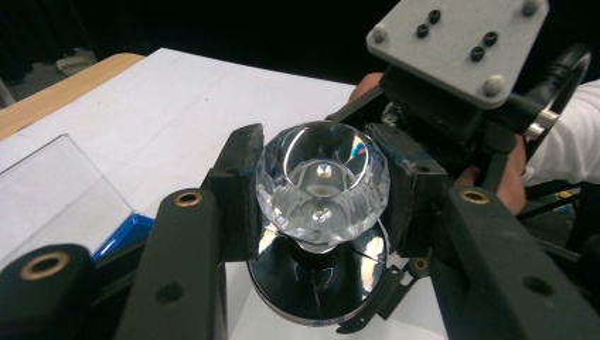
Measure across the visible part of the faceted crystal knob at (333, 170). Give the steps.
Actual size: about 3.9 cm
Edges: (278, 226), (367, 137)
Size in pixels = sqrt((367 - 278)^2 + (226 - 137)^2) = 126 px
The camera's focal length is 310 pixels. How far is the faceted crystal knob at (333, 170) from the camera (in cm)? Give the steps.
Depth = focal length * actual size / size in pixels = 310 * 3.9 / 126 = 9.6 cm
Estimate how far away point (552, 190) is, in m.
1.14
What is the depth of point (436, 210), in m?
0.08
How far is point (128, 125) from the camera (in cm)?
38.7
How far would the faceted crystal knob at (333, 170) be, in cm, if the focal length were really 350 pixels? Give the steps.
Depth = focal length * actual size / size in pixels = 350 * 3.9 / 126 = 10.8 cm
